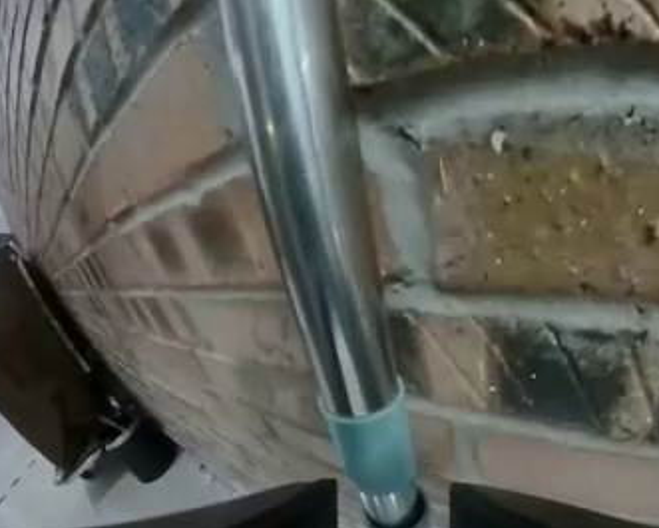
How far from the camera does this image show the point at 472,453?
4.52 inches

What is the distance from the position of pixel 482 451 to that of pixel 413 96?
0.472 feet

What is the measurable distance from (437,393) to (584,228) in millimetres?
86

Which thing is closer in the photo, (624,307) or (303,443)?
(624,307)

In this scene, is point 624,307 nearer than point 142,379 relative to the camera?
Yes

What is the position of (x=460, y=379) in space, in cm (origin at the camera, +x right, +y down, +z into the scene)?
(5.0, 4.3, 10.1)

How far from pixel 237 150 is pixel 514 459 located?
0.176m

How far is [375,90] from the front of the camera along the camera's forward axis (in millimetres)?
78

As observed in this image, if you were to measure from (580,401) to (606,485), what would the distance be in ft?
0.197

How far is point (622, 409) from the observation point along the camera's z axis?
0.061m

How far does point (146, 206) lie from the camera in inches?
7.32

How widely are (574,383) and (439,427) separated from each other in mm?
70

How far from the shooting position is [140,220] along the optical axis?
201 millimetres

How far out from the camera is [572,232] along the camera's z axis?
60 millimetres

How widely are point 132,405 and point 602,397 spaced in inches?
58.25

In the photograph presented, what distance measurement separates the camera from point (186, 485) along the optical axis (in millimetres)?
961

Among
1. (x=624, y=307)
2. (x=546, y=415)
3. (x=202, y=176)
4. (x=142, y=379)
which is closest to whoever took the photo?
(x=624, y=307)

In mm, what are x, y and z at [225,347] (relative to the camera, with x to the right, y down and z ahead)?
(-78, 59, 218)

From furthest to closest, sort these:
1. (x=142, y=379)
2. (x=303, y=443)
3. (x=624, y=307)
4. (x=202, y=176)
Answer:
(x=142, y=379), (x=303, y=443), (x=202, y=176), (x=624, y=307)

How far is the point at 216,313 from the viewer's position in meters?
0.197

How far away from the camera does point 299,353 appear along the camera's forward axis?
0.160 metres

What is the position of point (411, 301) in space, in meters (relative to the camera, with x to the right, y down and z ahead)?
(0.028, 0.012, 0.100)

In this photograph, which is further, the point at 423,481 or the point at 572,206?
the point at 423,481
